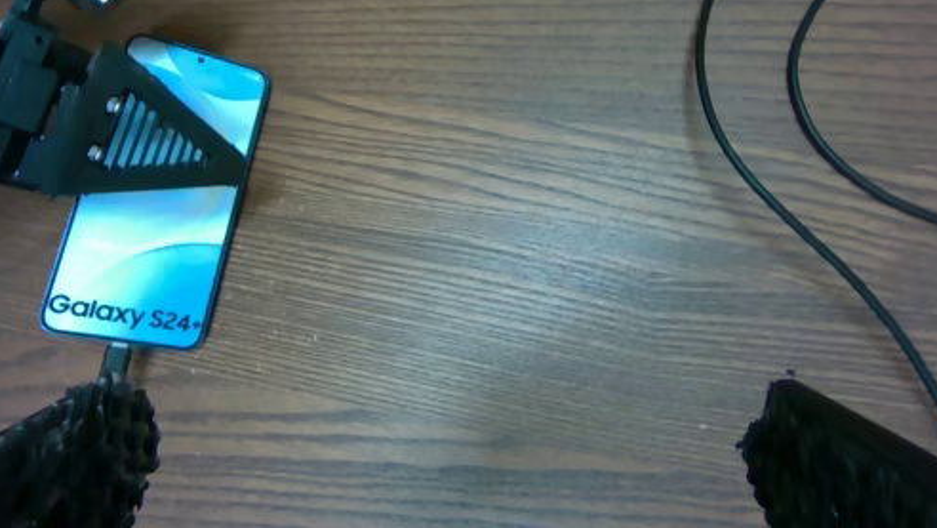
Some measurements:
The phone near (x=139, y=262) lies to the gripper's left.
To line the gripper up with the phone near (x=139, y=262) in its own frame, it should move 6.6 in to the left and 3.9 in down.
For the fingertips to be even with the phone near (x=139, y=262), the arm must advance 7.8 in.
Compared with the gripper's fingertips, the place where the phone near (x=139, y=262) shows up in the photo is higher.
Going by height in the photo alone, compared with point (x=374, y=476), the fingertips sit higher.
